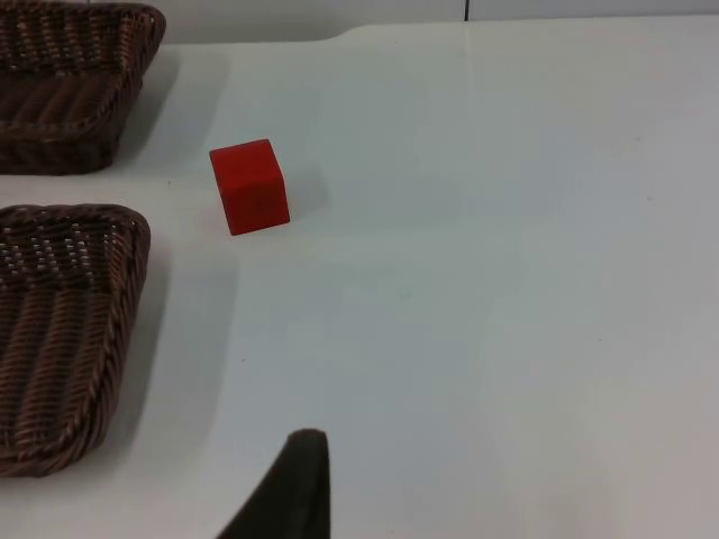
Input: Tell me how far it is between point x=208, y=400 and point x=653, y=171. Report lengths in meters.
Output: 0.400 meters
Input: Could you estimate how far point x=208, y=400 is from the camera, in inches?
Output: 17.7 inches
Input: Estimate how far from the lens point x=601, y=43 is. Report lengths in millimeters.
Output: 695 millimeters
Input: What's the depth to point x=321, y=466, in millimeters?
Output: 100 millimeters
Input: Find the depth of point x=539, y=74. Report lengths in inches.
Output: 26.2 inches
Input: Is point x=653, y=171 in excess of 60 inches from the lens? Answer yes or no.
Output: No
